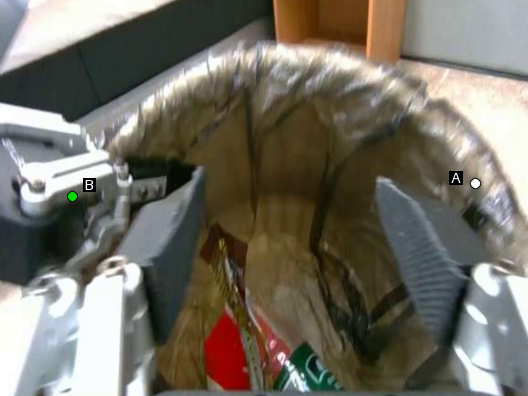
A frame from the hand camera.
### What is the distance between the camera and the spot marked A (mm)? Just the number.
136

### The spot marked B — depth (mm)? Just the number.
144

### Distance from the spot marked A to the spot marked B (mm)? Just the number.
192

